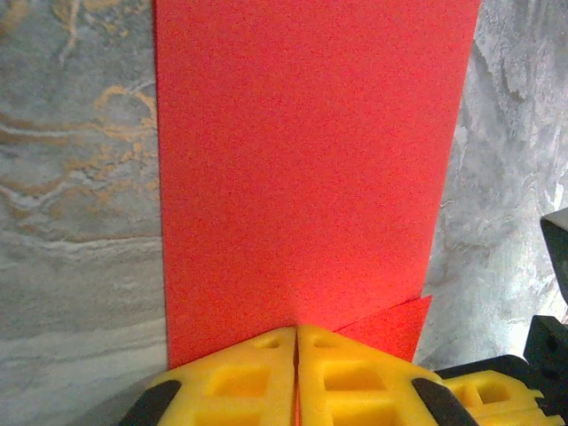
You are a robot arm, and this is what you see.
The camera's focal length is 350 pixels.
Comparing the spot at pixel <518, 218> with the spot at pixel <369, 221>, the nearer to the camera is the spot at pixel <369, 221>.
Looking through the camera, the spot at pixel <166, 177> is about 6.0 cm away.
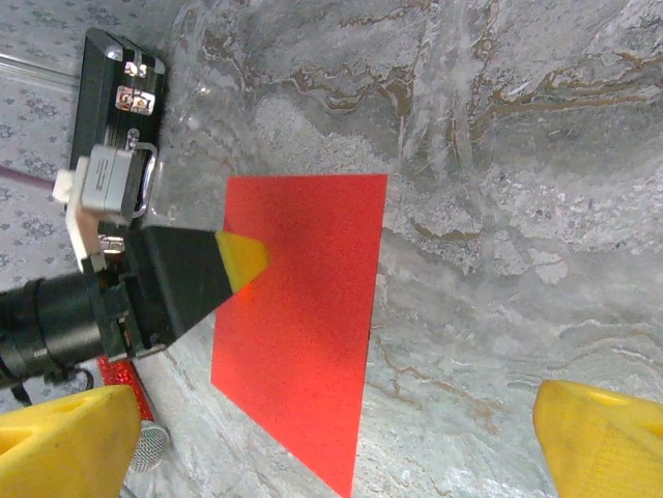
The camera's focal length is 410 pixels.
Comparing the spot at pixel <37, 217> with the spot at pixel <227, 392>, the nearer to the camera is the spot at pixel <227, 392>.
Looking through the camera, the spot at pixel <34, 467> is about 6.4 cm away.
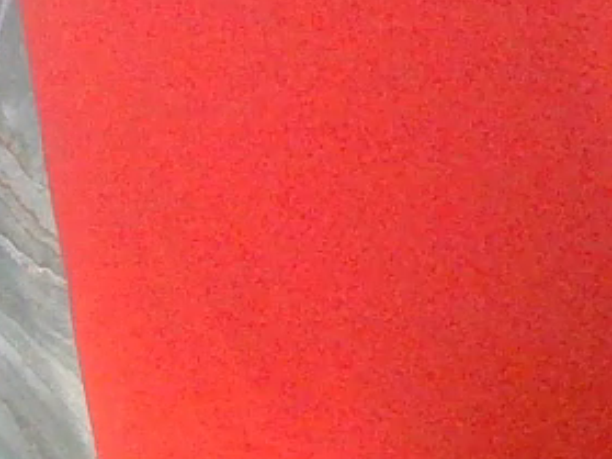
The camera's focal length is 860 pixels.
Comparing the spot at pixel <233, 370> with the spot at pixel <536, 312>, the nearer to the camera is the spot at pixel <536, 312>.
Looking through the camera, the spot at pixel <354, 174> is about 8.7 cm away.
